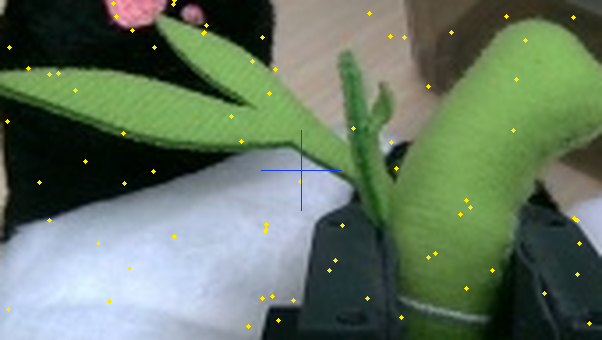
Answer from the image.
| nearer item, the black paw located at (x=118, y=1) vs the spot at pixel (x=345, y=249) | the spot at pixel (x=345, y=249) |
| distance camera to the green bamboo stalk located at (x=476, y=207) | 93 mm |
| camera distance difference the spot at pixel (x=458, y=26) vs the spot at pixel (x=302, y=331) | 198 mm |
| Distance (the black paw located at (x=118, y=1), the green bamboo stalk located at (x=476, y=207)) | 71 mm |
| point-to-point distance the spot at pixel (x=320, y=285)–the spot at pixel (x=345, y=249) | 10 mm |
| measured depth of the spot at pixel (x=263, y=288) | 105 mm |
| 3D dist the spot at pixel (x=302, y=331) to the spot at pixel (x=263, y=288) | 31 mm |
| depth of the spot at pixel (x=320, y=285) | 83 mm |
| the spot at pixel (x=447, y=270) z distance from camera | 93 mm |
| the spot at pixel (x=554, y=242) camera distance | 91 mm |
